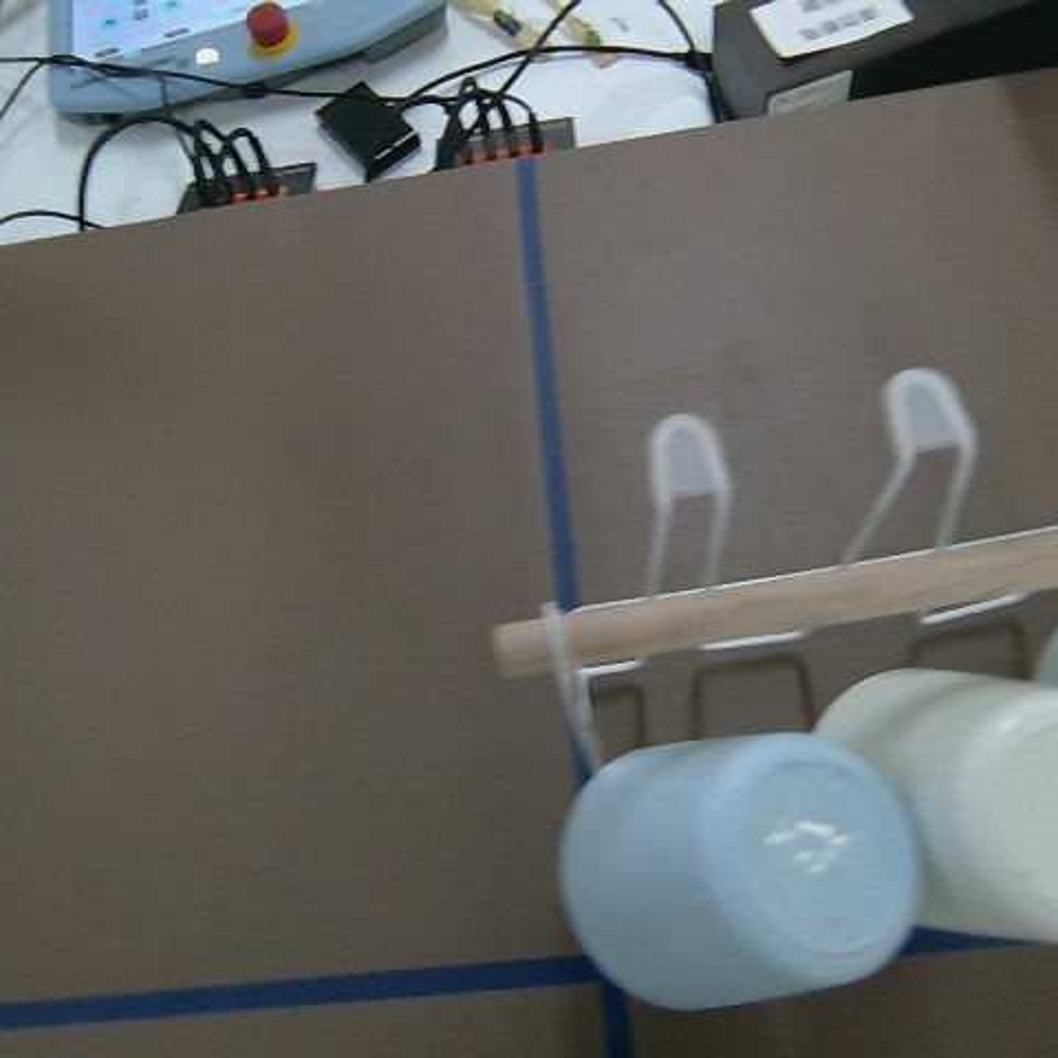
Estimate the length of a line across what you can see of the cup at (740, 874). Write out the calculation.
Physical size ~ 6.1 cm
Opposite edges: (725, 740), (754, 998)
Size in pixels = sqrt((754 - 725)**2 + (998 - 740)**2) = 260 px
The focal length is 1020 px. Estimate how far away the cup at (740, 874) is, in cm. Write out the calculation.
Depth = focal length * physical size / size in pixels = 1020 * 6.1 / 260 = 23.9 cm
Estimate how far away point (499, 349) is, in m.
0.50
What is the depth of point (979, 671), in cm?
40.4
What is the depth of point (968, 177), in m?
0.50
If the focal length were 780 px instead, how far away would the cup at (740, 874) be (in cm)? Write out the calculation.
Depth = focal length * physical size / size in pixels = 780 * 6.1 / 260 = 18.3 cm
